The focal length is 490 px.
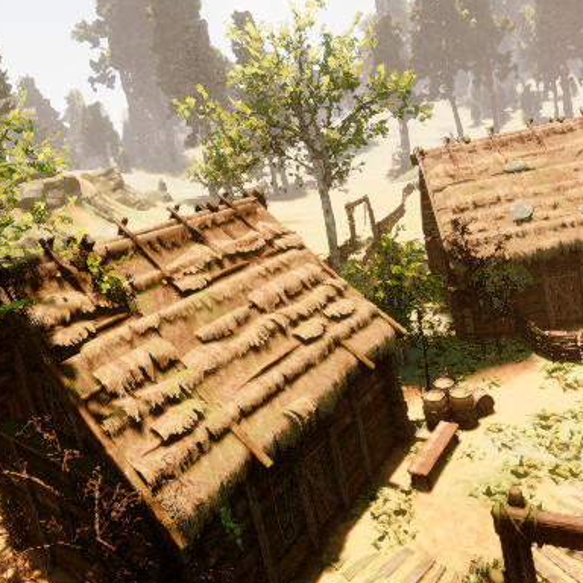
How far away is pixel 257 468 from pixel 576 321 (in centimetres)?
1598

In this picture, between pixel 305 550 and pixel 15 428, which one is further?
pixel 15 428

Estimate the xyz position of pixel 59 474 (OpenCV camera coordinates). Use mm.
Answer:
(-5161, 3970, 11316)

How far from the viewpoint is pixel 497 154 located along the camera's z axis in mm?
21267

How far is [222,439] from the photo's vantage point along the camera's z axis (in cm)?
981

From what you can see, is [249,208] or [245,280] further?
[249,208]

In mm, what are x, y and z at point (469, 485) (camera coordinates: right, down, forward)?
(4360, 4638, 12756)

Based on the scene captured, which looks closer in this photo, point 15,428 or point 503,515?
point 503,515

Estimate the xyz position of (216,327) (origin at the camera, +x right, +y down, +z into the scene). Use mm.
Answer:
(-1755, 754, 11411)

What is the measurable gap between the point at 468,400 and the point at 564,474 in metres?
2.96

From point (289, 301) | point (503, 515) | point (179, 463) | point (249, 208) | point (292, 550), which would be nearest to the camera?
point (503, 515)

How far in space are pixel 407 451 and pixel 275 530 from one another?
523 cm

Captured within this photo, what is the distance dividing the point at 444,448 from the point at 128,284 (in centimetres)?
923

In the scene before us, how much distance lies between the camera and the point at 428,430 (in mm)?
15426

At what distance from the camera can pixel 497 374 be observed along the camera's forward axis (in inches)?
695

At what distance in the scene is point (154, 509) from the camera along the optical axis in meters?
8.37

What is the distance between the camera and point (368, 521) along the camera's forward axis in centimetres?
1247

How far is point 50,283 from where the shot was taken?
10.5 metres

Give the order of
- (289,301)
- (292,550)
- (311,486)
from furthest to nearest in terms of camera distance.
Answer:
(289,301), (311,486), (292,550)

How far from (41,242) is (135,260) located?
214 cm

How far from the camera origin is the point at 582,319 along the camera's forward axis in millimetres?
19997

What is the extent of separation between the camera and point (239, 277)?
42.2 ft

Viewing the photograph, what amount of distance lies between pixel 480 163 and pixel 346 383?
45.3 feet
